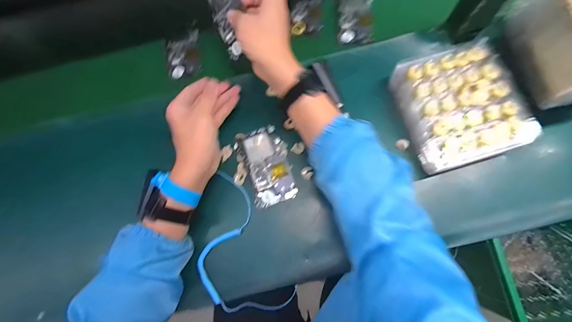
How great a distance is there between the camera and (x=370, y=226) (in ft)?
0.968

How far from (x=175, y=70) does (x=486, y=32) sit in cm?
58.4

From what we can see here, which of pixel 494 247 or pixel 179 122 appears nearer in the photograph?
pixel 179 122

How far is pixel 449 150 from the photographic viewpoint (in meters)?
0.383

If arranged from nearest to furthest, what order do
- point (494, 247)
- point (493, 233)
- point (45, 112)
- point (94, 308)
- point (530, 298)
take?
point (94, 308), point (493, 233), point (494, 247), point (530, 298), point (45, 112)

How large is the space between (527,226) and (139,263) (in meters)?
0.527

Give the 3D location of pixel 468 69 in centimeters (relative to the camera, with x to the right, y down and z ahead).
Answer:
(27.2, -13.6, 40.7)

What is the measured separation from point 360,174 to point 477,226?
0.223 meters

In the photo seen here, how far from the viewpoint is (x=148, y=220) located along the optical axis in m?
0.363

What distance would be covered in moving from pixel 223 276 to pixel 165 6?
837mm

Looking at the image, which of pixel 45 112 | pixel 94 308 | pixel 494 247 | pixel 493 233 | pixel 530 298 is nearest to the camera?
pixel 94 308

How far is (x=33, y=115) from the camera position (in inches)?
26.18

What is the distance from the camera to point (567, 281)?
590 mm

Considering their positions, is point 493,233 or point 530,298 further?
point 530,298

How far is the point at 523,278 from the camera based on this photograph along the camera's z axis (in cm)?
61.7

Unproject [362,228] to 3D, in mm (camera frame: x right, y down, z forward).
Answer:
(85, 75, 303)

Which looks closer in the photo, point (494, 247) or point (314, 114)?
point (314, 114)

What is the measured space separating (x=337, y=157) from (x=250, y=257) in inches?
8.25

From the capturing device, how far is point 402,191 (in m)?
0.307

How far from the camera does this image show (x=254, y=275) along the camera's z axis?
0.407 m

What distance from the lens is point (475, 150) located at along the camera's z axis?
38.1cm

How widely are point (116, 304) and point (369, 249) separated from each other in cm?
30.9

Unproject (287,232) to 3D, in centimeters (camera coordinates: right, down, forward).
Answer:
(0.3, 11.0, 42.0)
